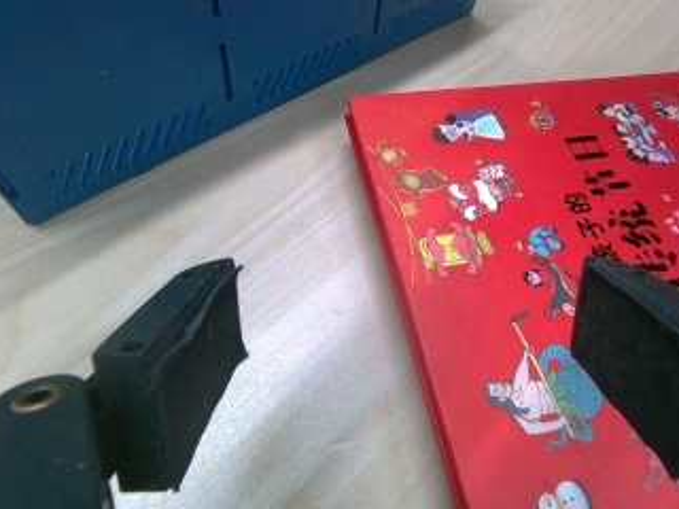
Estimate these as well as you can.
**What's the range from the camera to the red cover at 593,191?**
roughly 0.171m

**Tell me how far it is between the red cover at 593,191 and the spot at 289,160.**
roughly 0.122m

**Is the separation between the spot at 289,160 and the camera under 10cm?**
no

